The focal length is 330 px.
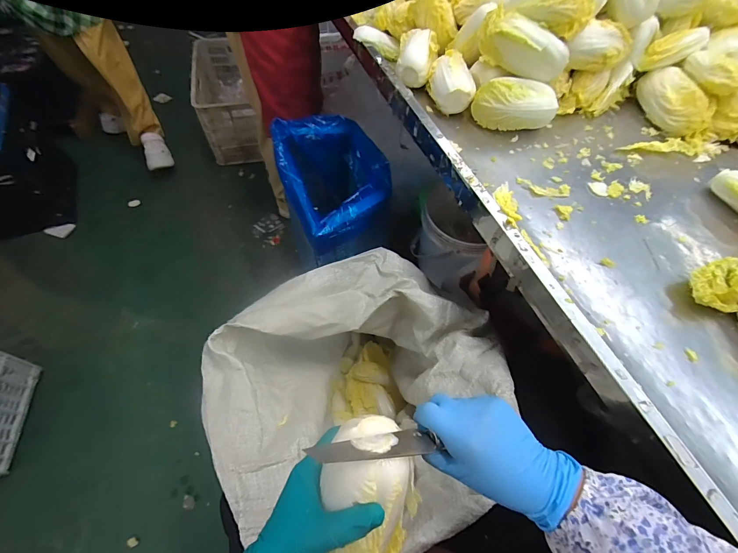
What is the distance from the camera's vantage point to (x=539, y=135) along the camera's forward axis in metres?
0.627

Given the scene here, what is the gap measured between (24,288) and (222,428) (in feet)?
5.287

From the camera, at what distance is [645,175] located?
22.25 inches

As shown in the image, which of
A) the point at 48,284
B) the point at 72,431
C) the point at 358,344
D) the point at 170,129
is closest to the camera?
the point at 358,344

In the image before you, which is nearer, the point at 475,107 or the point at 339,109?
the point at 475,107

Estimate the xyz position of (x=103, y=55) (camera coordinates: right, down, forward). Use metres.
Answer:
(-1.154, -0.963, 1.453)

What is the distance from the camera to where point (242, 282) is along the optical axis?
4.722ft

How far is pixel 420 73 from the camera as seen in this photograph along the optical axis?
640 millimetres

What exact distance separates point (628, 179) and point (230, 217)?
1.479 metres

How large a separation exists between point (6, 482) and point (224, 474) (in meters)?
1.168

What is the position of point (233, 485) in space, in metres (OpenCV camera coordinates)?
(-0.181, 0.281, 0.447)

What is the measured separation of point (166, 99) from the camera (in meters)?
2.152

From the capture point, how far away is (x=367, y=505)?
0.251 metres

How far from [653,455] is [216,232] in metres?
1.585

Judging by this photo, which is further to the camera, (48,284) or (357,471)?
(48,284)

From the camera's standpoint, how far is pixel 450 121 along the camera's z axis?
2.075 ft

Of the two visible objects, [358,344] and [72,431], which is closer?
[358,344]

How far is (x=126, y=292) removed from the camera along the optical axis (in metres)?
1.362

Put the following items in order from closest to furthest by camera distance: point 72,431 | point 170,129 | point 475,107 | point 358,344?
1. point 475,107
2. point 358,344
3. point 72,431
4. point 170,129

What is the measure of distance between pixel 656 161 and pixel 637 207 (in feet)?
0.424

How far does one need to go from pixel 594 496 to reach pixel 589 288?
27.7 centimetres

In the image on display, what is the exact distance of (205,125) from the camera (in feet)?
5.269

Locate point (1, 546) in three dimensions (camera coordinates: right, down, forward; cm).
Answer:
(-105.1, 77.1, 95.4)
